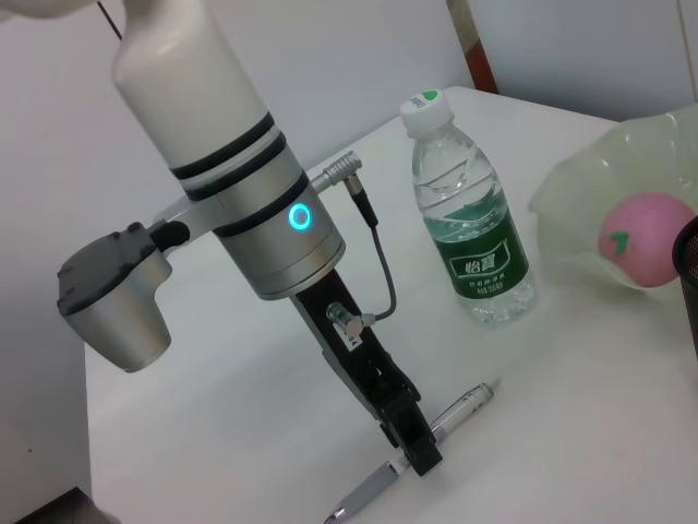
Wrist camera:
Measured from the camera, is point [567, 416] farther than point [537, 124]? Yes or no?
no
Measured from the camera, is point [495, 31] farther than point [660, 198]? Yes or no?
yes
Please report the distance between the lens and point [521, 417]. Use millimeters.
423 mm
Work out how far the silver pen at [464, 407] is from the camera's viewpoint. Use millimeters.
438 mm
camera to point [507, 412] distance pls
Use millimeters.
432 mm
Please tell me the depth of point [629, 312] as seen from the camera. Use millimeters.
458 mm
What is the true 3D distance from the silver pen at [464, 407] to point [507, 412] (millimeters)?
28 mm
Estimate the true distance between point [495, 31] and point [660, 198]. Use millimeters.
502 mm
